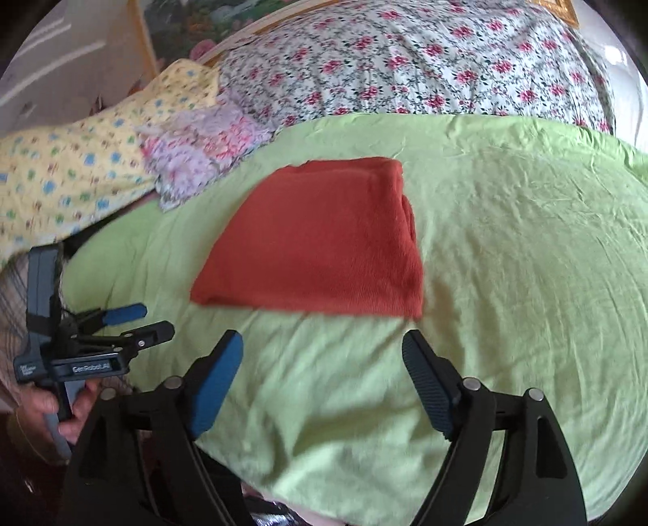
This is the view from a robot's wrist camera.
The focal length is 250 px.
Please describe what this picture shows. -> A folded red cloth lies on a bed with a light green sheet and several patterned pillows or fabrics along its far side, while a person's hand holds a black gripper at the left and another gripper's jaws extend into the foreground.
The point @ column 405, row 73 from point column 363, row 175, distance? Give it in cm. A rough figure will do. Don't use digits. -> forty-two centimetres
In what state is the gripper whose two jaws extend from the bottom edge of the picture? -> The gripper is open, with its two jaws spread apart.
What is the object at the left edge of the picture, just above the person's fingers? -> It is a black handheld gripper with a blue pad on one of its jaws.
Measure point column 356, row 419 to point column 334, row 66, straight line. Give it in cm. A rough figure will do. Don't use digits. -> seventy-one centimetres
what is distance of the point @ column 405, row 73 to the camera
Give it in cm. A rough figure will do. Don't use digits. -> forty-four centimetres
